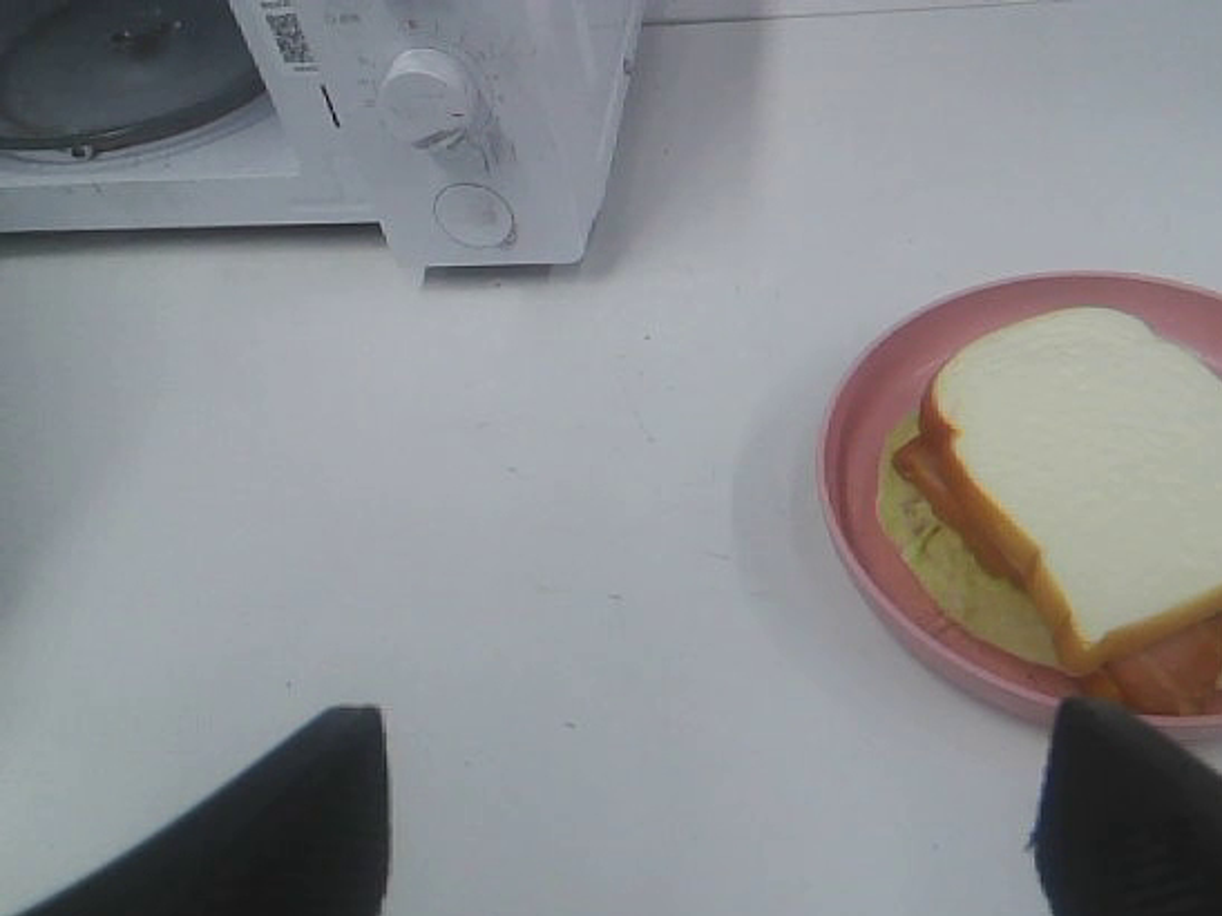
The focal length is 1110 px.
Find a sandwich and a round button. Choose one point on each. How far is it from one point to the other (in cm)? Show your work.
Sandwich: at (1095, 508), depth ≈ 36.8 cm
Round button: at (474, 213), depth ≈ 50.9 cm
Offset in the image plane ≈ 26.9 cm
Depth offset = 50.9 - 36.8 = 14.1 cm
Distance = sqrt(offset in the image plane^2 + depth offset^2) = sqrt(26.9^2 + 14.1^2) = 30.4 cm
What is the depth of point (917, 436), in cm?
41.9
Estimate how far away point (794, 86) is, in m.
0.644
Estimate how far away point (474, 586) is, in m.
0.435
